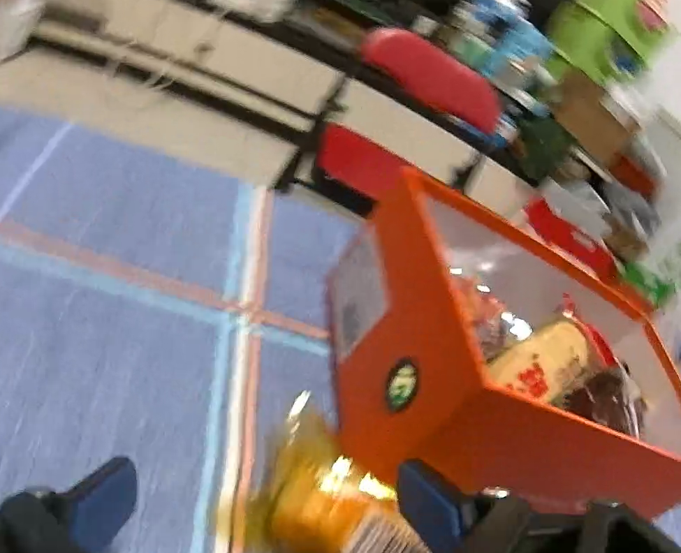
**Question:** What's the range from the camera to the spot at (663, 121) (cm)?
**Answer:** 186.2

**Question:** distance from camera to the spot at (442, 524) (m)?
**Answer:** 0.108

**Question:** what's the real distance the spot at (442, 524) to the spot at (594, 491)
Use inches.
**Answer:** 8.9

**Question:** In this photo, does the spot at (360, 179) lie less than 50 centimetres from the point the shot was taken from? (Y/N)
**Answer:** N

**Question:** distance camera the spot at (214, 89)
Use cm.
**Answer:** 137.2

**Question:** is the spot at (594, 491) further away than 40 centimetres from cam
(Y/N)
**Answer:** N

